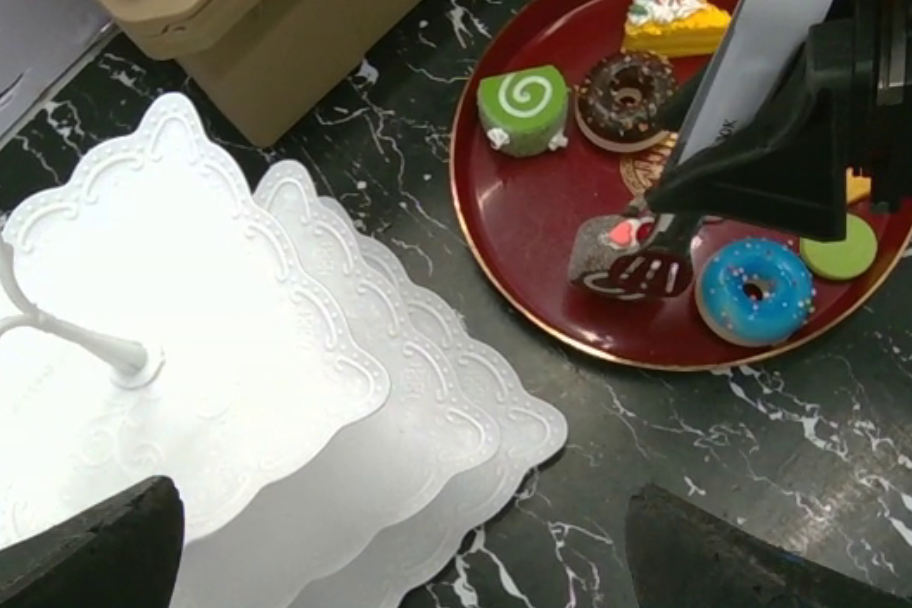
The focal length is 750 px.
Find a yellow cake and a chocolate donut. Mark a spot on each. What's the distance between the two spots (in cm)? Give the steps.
Yellow cake: pixel (677, 23), depth ≈ 49.1 cm
Chocolate donut: pixel (627, 87), depth ≈ 50.2 cm
Difference across the image ≈ 4.9 cm
Depth difference = 50.2 − 49.1 = 1.1 cm
Distance = √(difference across the image² + depth difference²) = √(4.9² + 1.1²) = 5.0 cm
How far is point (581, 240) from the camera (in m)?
0.481
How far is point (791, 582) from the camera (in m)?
0.091
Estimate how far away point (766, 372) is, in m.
0.478
